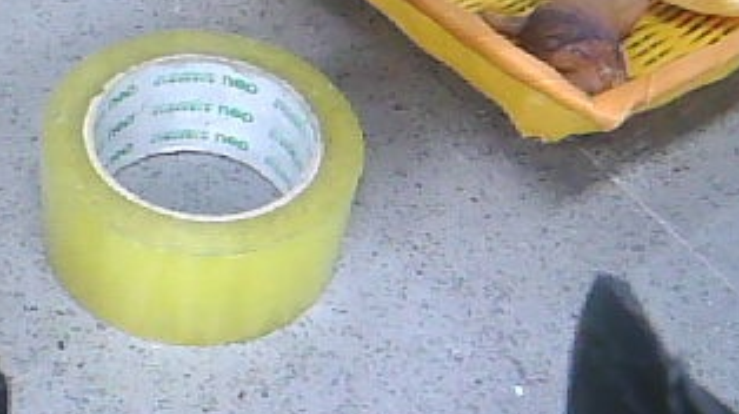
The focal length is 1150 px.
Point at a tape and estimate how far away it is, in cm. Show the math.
Position in the image: (163, 274)
Edges: (43, 187), (354, 187)
Size in the image = 354 - 43 = 311 px
Physical size ≈ 10.2 cm
Distance from the camera = focal length · physical size / size in the image = 1150 · 10.2 / 311 = 37.7 cm
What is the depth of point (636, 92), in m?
0.405
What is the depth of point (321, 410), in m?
0.380
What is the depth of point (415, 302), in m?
0.418
